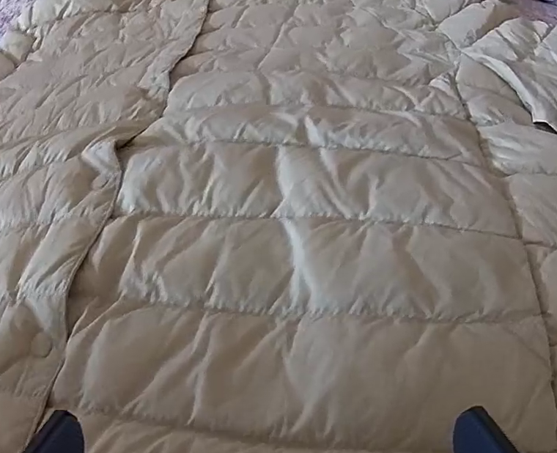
Give me the range from the camera to the spot at x=39, y=118.
[A] 28.4 cm [B] 41.9 cm [C] 19.2 cm [D] 62.0 cm
A
Please identify which of the small snap button located at x=40, y=344 and the spot at x=89, y=419 is nearest the camera.
[A] the spot at x=89, y=419 [B] the small snap button located at x=40, y=344
A
Next: the spot at x=320, y=127 or the spot at x=432, y=270, which is closer to the camera?
[A] the spot at x=432, y=270 [B] the spot at x=320, y=127
A
Between the spot at x=320, y=127 and the small snap button located at x=40, y=344, how far is it?
[A] 3.4 cm [B] 16.2 cm [C] 7.4 cm [D] 1.5 cm
B
From the camera, how far is the spot at x=311, y=426?
[A] 22.7 cm [B] 12.9 cm
B
I want to know how far the spot at x=259, y=373 is from the camera.
[A] 14.2 cm [B] 10.0 cm [C] 7.1 cm
A
Distance from the spot at x=89, y=419 to the spot at x=259, y=373?
[A] 2.7 cm [B] 1.8 cm [C] 4.1 cm [D] 6.1 cm
D
